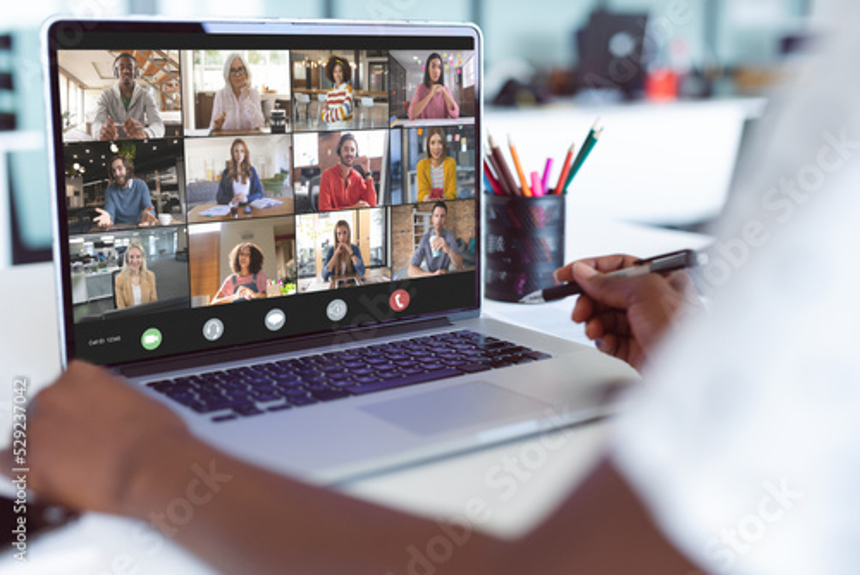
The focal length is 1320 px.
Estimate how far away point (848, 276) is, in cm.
54.9
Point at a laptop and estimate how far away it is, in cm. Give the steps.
Location: (293, 241)
Edge pixels: (45, 35), (535, 432)
Apparent span = sqrt((535 - 45)^2 + (432 - 35)^2) = 631 px
Real span ≈ 45.2 cm
Depth = focal length * real span / apparent span = 1320 * 45.2 / 631 = 94.6 cm
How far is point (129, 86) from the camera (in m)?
0.912
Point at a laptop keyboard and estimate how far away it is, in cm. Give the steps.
Location: (343, 372)
Edge pixels: (150, 386), (549, 355)
Apparent span = sqrt((549 - 150)^2 + (386 - 355)^2) = 400 px
Real span ≈ 27.3 cm
Depth = focal length * real span / apparent span = 1320 * 27.3 / 400 = 90.1 cm
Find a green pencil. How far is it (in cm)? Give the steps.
Location: (583, 152)
Edge pixels: (563, 191), (599, 119)
Apparent span = sqrt((599 - 563)^2 + (191 - 119)^2) = 80 px
Real span ≈ 7.3 cm
Depth = focal length * real span / apparent span = 1320 * 7.3 / 80 = 120.5 cm
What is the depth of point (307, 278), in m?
0.992
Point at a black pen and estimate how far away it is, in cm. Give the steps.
Location: (626, 272)
Edge pixels: (520, 302), (704, 255)
Apparent span = sqrt((704 - 520)^2 + (302 - 255)^2) = 190 px
Real span ≈ 14.0 cm
Depth = focal length * real span / apparent span = 1320 * 14.0 / 190 = 97.3 cm
